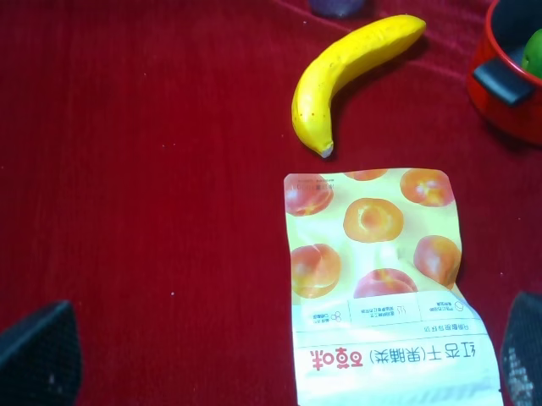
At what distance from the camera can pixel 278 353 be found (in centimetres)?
35.7

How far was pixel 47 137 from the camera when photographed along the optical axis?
444 mm

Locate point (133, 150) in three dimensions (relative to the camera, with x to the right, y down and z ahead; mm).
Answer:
(-122, -48, 441)

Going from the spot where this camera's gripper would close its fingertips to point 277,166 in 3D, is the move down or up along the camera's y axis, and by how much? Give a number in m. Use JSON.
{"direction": "up", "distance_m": 0.064}

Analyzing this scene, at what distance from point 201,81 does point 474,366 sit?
332 mm

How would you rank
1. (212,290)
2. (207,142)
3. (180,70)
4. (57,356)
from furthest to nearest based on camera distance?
(180,70)
(207,142)
(212,290)
(57,356)

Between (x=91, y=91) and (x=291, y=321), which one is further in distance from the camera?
(x=91, y=91)

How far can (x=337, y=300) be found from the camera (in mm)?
365

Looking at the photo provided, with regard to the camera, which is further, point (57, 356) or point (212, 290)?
point (212, 290)

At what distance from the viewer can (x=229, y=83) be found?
19.11 inches

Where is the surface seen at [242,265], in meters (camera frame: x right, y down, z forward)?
(-0.026, 0.045, 0.390)

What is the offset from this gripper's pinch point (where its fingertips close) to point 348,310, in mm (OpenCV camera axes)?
(47, 43, 237)

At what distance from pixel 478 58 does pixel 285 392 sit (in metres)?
0.33

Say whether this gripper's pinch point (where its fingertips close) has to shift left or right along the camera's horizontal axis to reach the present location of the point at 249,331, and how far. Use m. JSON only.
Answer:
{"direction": "left", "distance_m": 0.022}

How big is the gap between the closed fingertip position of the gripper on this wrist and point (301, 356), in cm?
24.0

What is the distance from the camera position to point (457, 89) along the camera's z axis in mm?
494

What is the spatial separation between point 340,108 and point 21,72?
29.7 cm

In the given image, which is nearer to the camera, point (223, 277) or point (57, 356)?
point (57, 356)

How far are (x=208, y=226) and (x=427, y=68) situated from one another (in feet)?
0.89

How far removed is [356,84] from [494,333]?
0.830 ft

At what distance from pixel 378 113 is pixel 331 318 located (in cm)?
20.7

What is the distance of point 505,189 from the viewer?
0.44m

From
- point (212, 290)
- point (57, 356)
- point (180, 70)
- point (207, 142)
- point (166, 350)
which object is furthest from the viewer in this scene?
point (180, 70)

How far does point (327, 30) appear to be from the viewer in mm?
529

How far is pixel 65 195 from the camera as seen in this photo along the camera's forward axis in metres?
0.41

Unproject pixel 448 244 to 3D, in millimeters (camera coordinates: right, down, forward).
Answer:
(128, 28, 383)

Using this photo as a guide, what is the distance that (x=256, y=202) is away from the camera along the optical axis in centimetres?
41.9
